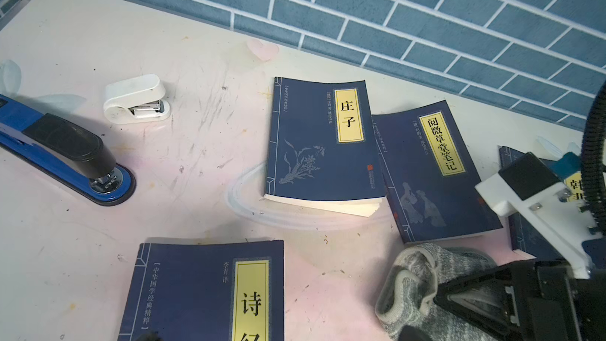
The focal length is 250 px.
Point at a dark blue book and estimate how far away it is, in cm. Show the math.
Pixel: (205, 295)
Endpoints: (121, 322), (283, 319)
Apparent size = sqrt((283 - 121)**2 + (322 - 319)**2) = 162 px
Real size ~ 12.7 cm
Distance from the camera = focal length * real size / apparent size = 250 * 12.7 / 162 = 19.6 cm
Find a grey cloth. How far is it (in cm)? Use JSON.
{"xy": [426, 264], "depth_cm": 25.0}
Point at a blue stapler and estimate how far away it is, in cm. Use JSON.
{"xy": [61, 148], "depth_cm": 19.6}
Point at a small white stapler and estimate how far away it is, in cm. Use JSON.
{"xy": [136, 103], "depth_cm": 26.5}
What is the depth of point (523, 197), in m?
0.20
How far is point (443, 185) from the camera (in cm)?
32.4
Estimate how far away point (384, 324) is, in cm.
24.1
